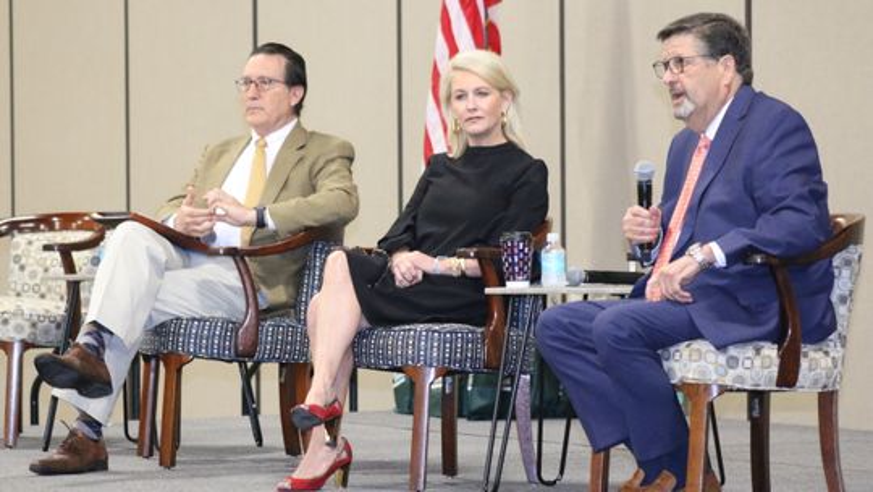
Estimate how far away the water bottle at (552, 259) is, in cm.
770.3
